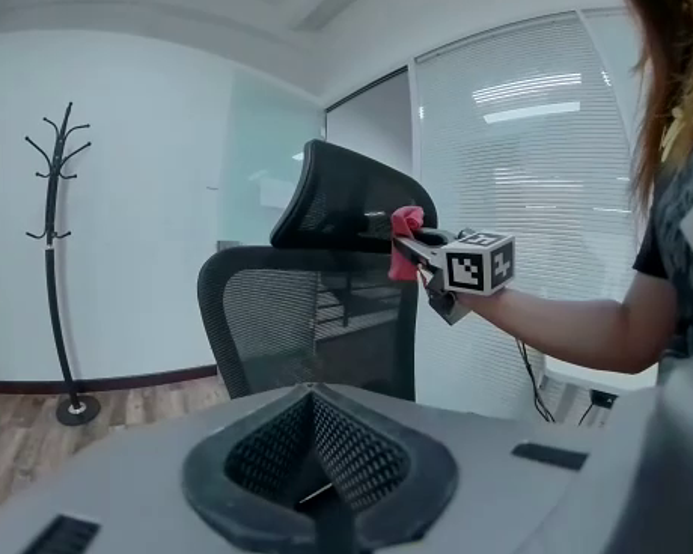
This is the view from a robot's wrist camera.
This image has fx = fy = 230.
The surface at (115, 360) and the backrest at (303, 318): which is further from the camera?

surface at (115, 360)

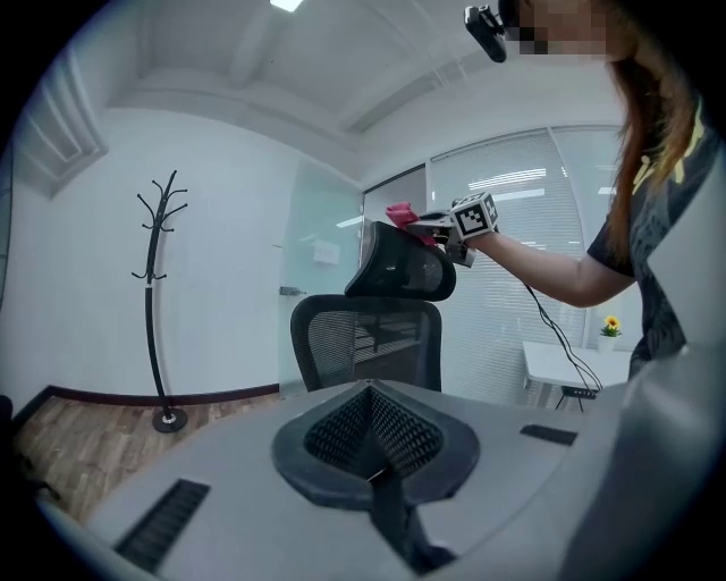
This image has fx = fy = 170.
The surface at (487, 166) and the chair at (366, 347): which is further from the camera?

surface at (487, 166)

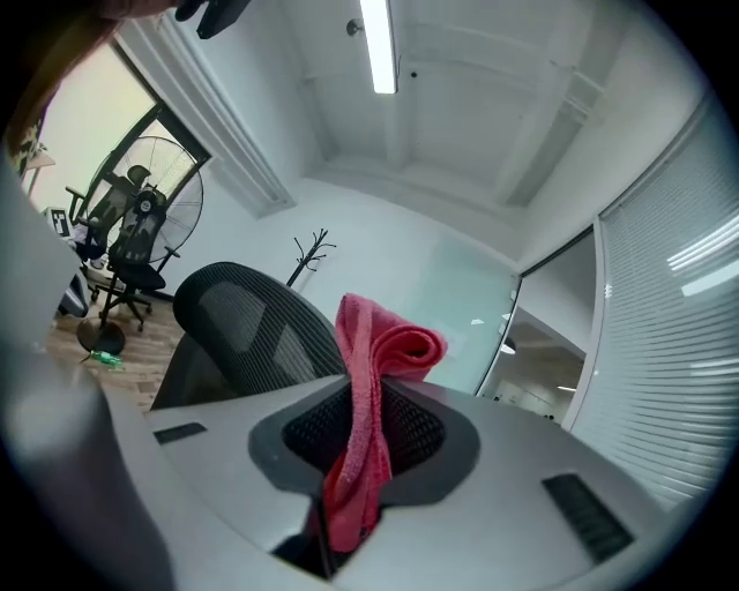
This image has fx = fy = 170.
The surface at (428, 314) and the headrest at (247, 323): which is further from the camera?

surface at (428, 314)

